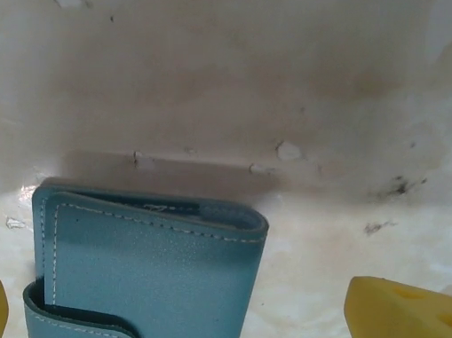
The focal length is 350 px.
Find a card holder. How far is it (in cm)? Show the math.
Position in the image: (152, 279)
Opposite edges: (36, 273), (249, 300)
Apparent size = sqrt((249 - 36)^2 + (300 - 273)^2) = 215 px
Actual size: about 7.3 cm
Distance = focal length * actual size / apparent size = 350 * 7.3 / 215 = 11.9 cm
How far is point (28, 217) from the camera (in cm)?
12.8
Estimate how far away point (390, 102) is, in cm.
10.6
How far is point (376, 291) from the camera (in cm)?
8.1
